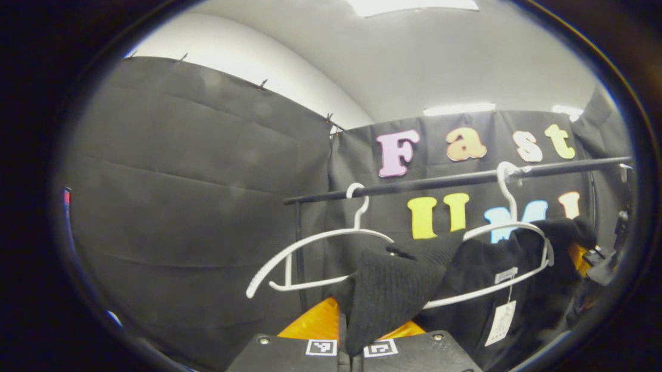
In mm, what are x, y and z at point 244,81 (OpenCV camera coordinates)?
(-602, -801, 1017)

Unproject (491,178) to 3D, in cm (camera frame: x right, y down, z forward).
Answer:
(23.7, -1.7, 21.0)

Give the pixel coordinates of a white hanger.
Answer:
[513, 209]

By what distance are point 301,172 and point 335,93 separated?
218.0 cm

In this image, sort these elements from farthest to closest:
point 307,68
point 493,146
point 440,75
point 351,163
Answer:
point 307,68 > point 440,75 > point 351,163 > point 493,146

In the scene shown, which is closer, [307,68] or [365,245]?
[365,245]

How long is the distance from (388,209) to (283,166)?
0.660 metres

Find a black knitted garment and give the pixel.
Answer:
[396,283]

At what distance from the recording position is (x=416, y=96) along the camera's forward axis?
251.6 cm

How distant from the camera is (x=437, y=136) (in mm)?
1054

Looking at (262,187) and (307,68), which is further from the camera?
(307,68)

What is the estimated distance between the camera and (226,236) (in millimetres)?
726

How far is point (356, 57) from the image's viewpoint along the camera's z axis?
7.072ft

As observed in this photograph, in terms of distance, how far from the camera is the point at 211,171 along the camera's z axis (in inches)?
29.71

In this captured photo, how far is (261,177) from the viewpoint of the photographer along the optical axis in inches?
37.57

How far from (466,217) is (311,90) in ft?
7.963

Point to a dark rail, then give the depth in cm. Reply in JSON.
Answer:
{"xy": [444, 181], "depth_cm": 26.0}

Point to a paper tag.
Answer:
(500, 324)

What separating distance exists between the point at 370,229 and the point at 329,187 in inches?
17.83

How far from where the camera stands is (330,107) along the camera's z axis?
246.4cm

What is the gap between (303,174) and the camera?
117.9 centimetres
